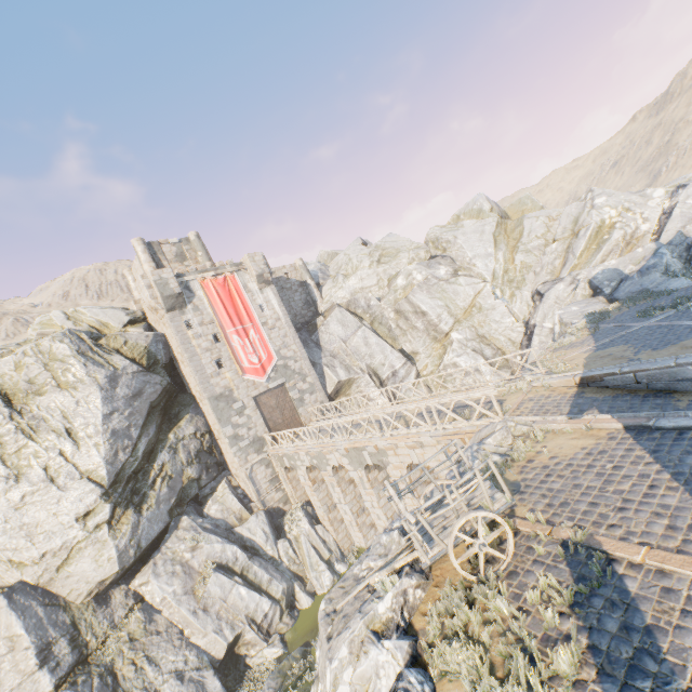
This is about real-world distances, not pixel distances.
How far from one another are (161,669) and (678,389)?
24.2 meters

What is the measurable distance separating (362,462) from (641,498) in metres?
13.0

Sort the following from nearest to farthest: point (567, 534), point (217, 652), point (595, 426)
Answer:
point (567, 534)
point (595, 426)
point (217, 652)

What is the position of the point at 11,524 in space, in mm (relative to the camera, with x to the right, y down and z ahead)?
(-16624, 8889, 17188)

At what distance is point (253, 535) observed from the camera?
21859 millimetres

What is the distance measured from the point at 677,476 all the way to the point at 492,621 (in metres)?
4.42

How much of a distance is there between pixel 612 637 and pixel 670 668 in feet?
1.98

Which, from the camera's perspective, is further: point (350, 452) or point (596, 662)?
point (350, 452)

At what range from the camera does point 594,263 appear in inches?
955

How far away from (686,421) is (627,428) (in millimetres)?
1113

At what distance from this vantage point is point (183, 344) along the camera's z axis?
77.9ft

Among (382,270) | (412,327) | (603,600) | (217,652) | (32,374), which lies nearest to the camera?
(603,600)

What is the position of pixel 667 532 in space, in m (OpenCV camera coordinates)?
(5.07, 2.94, 5.45)

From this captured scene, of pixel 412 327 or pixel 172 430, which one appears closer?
pixel 172 430

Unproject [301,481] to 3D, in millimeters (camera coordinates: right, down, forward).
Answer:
(-3058, 9247, 23578)

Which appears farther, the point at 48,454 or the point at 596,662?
the point at 48,454

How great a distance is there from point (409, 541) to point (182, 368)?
2212cm

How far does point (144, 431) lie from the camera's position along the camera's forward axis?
21.4 meters

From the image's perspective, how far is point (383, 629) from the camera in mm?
5668

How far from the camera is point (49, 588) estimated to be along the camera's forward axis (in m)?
17.4

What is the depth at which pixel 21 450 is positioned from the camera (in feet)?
60.3

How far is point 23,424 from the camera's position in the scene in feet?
61.9

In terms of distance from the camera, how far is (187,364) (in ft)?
79.1
